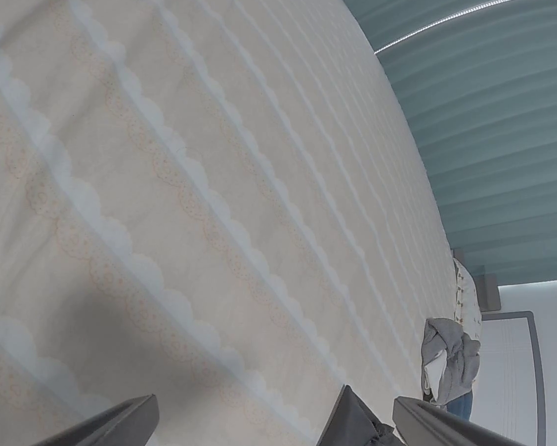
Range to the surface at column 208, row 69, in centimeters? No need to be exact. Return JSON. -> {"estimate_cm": 23}
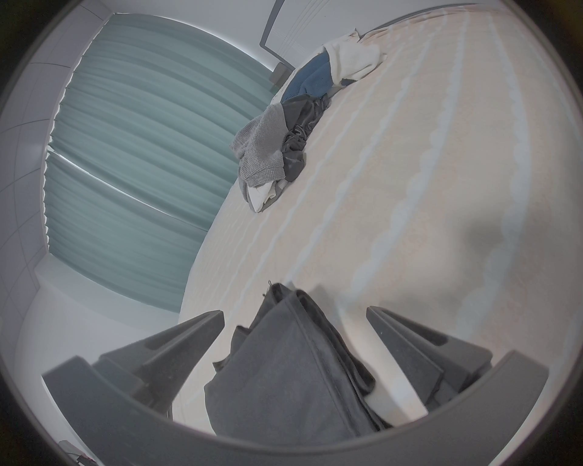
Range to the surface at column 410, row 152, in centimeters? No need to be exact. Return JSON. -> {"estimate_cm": 11}
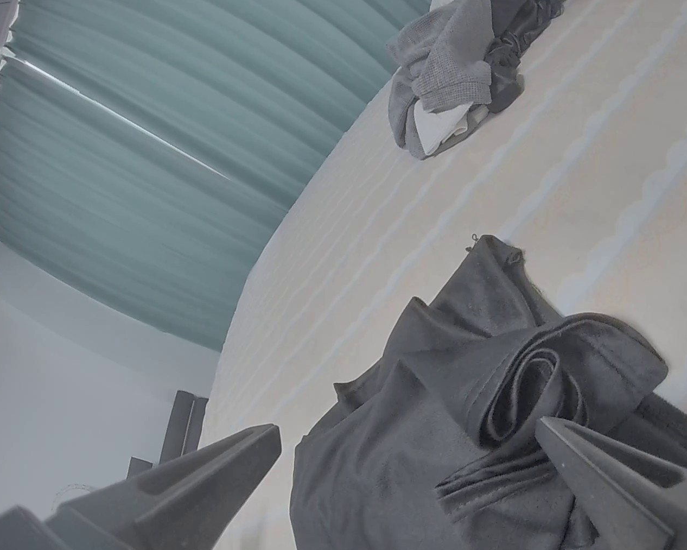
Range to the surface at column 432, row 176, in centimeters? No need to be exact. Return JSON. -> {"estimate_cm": 32}
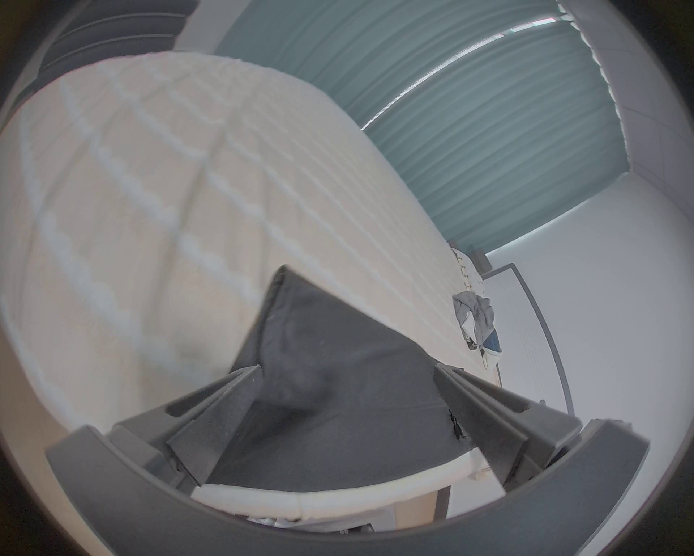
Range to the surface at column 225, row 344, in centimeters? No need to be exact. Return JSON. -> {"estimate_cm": 12}
